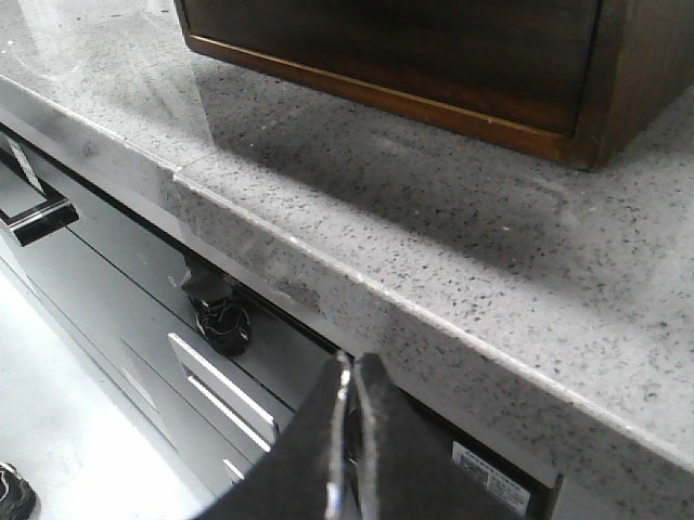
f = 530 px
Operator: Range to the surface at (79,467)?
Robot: 113.2 centimetres
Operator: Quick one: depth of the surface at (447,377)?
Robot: 19.8 centimetres
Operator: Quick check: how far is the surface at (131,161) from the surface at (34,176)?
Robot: 36.3 centimetres
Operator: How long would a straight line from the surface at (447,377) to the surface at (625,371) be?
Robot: 6.0 centimetres
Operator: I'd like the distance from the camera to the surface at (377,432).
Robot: 8.2 centimetres
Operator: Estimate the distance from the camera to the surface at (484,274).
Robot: 20.4 centimetres
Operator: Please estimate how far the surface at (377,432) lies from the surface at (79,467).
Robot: 127.5 centimetres
